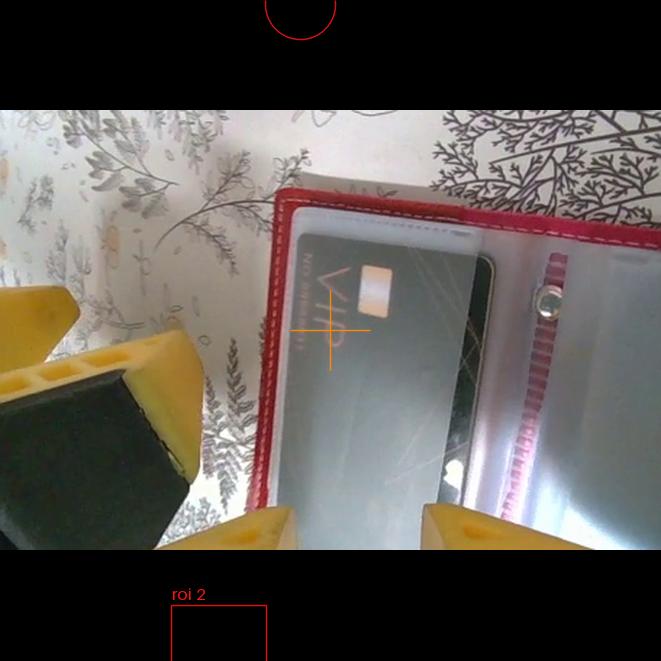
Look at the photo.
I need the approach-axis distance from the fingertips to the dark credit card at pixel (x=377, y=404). It's 45 mm.
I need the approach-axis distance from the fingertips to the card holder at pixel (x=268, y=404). Close to 69 mm.
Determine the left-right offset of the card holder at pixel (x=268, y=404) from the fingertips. That's 25 mm to the left.
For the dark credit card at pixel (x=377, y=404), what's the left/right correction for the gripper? Looks like 5 mm to the right.
